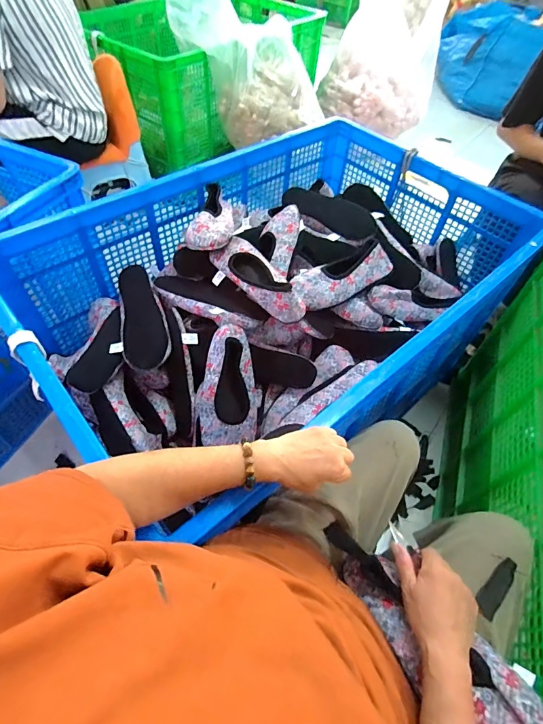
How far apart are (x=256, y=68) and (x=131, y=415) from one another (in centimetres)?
142.3

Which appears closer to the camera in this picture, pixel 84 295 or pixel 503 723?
pixel 503 723

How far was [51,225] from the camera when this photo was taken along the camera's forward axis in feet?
2.48

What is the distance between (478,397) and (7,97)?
155.8 cm

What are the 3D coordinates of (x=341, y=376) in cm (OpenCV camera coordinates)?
(14.1, 2.9, 77.3)

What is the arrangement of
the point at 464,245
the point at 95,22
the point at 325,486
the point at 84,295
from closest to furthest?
the point at 325,486
the point at 84,295
the point at 464,245
the point at 95,22

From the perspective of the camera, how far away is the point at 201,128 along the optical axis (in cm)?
164.0

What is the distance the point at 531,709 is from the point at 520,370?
0.57 metres

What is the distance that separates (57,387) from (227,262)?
1.339 ft

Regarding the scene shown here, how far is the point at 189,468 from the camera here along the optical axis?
411 millimetres

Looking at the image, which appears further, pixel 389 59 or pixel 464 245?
pixel 389 59

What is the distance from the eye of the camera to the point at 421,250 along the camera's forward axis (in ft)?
3.53

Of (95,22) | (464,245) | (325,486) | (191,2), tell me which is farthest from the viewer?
(95,22)

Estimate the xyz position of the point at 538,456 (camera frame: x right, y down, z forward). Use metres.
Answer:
(0.426, 0.150, 0.617)

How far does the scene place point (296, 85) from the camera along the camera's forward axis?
153.6 centimetres

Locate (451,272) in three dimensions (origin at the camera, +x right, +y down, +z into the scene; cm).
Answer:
(48.0, -23.9, 103.4)

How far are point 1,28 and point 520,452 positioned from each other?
62.60 inches

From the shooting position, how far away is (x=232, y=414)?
73.5 cm

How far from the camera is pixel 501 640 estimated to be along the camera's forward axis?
0.45 metres

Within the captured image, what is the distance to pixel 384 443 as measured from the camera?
1.896ft

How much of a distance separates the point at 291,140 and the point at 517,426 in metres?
0.88

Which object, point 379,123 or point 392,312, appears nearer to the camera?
point 392,312

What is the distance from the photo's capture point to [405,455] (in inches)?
23.01
